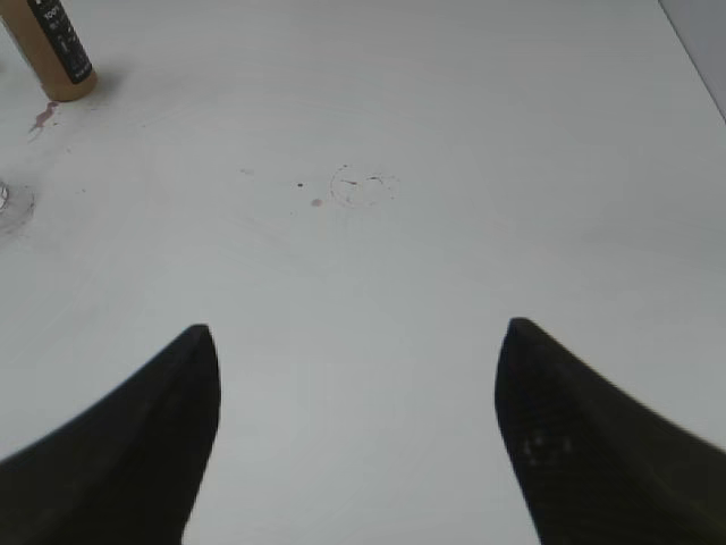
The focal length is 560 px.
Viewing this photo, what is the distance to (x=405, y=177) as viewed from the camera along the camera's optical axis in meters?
0.452

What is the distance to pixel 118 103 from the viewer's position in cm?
52.2

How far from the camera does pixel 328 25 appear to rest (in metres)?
0.579

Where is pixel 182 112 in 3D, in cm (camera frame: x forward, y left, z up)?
(51.1, 16.8, 12.7)

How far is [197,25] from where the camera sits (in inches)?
23.19

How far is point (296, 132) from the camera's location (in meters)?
0.489

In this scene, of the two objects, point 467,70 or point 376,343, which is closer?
point 376,343

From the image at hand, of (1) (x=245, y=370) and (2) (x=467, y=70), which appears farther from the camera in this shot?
(2) (x=467, y=70)

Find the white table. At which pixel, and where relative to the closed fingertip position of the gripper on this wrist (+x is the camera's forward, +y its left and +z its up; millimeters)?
[454, 170], offset (332, -74, 91)

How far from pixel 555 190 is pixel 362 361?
20.6 cm

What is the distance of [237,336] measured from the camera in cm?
37.7

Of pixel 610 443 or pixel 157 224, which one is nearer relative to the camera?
pixel 610 443

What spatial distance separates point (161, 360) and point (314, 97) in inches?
17.56

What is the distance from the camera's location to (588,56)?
0.528 meters

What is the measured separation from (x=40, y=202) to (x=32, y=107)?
0.418 feet

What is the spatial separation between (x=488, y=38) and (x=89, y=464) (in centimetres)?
55.9

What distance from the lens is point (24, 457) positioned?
0.072 metres

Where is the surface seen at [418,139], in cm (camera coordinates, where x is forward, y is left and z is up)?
(47.7, -4.5, 9.7)
